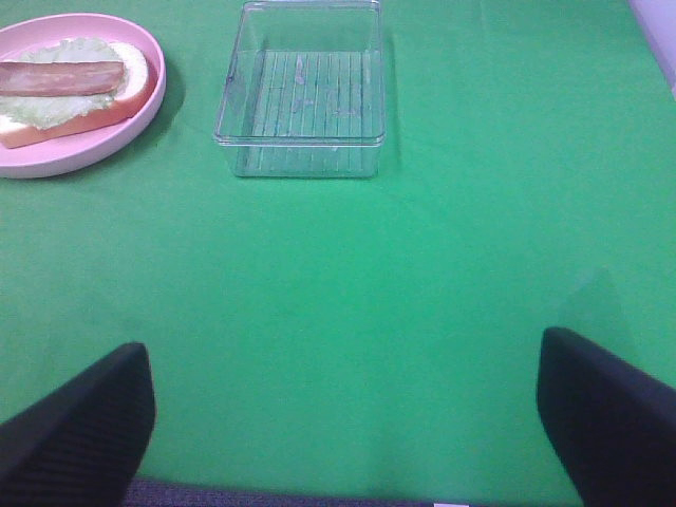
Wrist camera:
Prompt: What's the z-distance of the point at 673,340 from the camera, in cm? No need to be exact. Digits only.
Response: 35

Prompt: is there a sandwich here
Return a boolean.
Response: true

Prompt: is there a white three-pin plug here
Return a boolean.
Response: false

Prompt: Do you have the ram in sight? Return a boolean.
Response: false

Prompt: Between the point at 132,376 and the point at 53,294, what's closest to the camera?
Response: point at 132,376

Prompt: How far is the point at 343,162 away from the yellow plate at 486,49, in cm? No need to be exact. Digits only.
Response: not in frame

